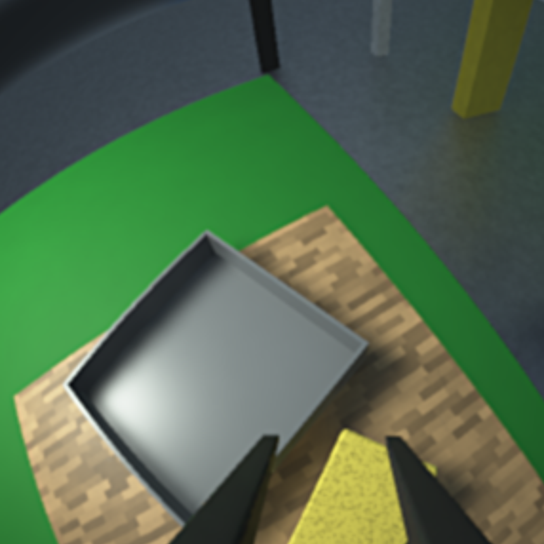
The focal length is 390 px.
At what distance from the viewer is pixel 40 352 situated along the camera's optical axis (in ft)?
1.234

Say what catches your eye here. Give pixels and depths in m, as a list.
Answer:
- tray (210,373): 0.325 m
- sponge (350,525): 0.212 m

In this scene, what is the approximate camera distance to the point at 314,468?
271 mm

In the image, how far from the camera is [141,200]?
46.4cm

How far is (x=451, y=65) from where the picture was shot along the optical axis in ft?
7.130

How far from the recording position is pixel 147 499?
278 millimetres

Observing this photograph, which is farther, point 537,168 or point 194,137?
point 537,168

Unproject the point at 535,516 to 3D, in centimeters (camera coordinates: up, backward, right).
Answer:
(-18.8, -21.2, 20.2)

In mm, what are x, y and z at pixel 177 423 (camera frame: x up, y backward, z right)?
(-123, -306, -82)

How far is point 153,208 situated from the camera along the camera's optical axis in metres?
0.452

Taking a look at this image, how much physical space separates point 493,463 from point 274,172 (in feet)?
1.229

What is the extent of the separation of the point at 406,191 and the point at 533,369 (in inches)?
35.74

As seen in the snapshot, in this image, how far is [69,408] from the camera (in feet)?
1.096

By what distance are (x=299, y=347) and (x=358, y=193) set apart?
187 mm

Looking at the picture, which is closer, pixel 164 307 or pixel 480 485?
pixel 480 485

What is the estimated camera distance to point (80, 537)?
0.872 feet

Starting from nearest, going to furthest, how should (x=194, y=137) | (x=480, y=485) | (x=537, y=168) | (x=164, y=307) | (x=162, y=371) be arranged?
1. (x=480, y=485)
2. (x=162, y=371)
3. (x=164, y=307)
4. (x=194, y=137)
5. (x=537, y=168)

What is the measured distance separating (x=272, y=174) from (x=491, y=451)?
36.4 cm
